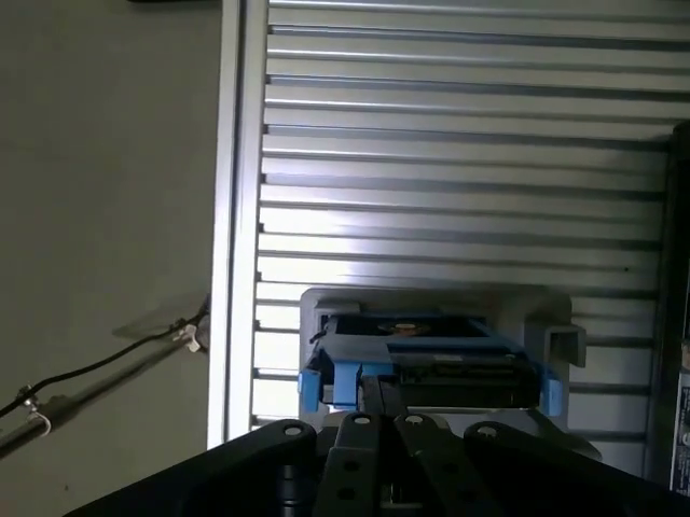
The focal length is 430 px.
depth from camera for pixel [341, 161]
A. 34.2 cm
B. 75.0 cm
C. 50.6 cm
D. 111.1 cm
A
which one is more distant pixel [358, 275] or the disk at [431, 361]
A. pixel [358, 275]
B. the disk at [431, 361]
A
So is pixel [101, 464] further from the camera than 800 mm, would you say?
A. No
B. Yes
B
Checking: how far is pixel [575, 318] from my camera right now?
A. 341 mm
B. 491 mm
A
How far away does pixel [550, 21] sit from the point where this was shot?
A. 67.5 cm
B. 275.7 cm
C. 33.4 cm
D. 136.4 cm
C
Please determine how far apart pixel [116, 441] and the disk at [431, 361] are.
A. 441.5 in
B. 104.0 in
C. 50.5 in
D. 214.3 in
C
